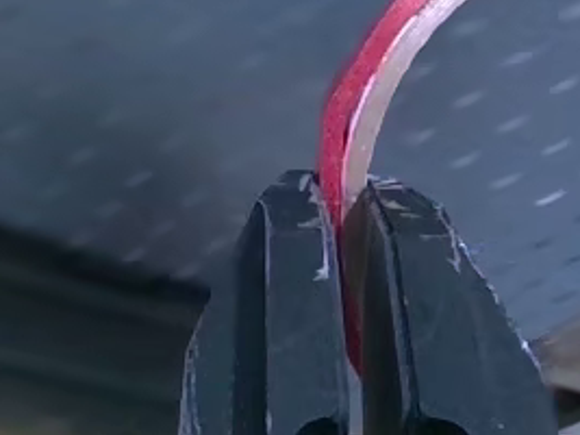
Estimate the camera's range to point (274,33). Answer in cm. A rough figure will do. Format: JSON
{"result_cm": 27}
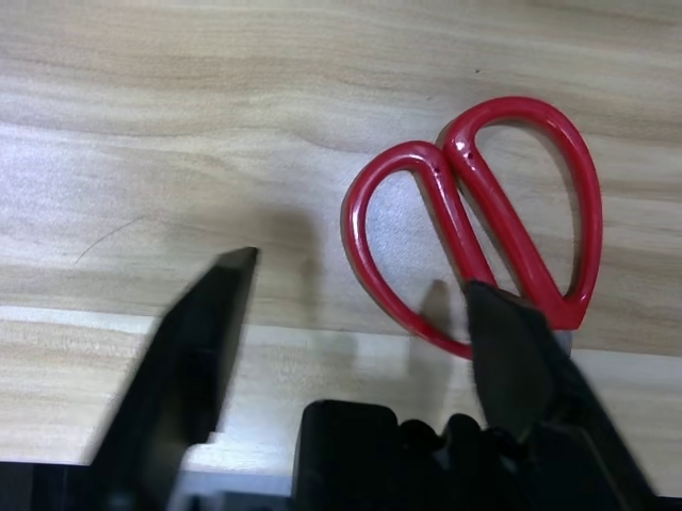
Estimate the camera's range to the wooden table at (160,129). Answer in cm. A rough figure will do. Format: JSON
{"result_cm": 14}
